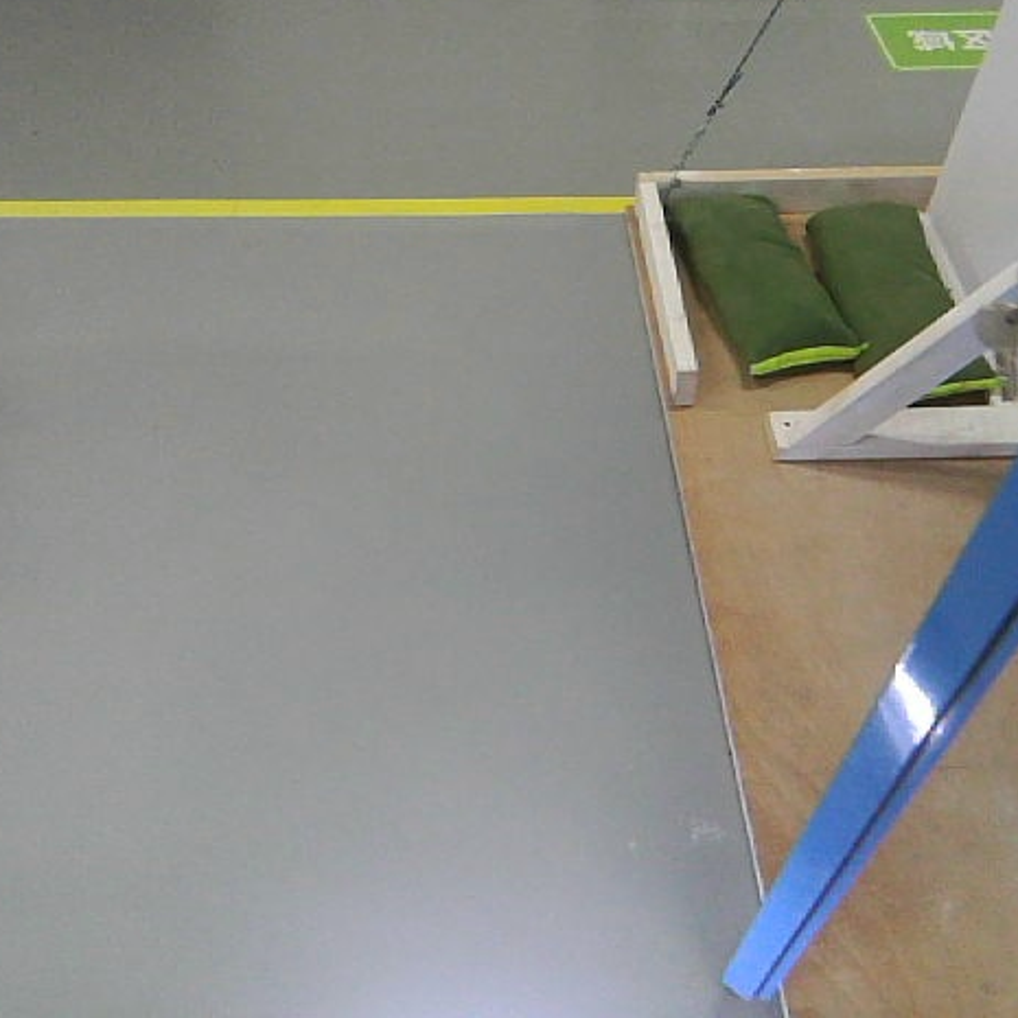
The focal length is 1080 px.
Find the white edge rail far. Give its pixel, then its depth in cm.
(793, 189), 206.9 cm
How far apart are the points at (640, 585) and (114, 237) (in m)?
1.273
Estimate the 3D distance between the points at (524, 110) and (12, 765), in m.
1.735
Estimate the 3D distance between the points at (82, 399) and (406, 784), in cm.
93.3
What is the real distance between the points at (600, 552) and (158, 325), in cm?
94.0
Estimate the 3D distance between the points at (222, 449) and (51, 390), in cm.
36.6
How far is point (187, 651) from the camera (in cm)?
149.1
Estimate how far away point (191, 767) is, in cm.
138.3
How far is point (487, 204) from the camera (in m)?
2.151
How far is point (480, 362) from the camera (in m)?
1.862
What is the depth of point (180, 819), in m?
1.350
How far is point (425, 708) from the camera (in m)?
1.432
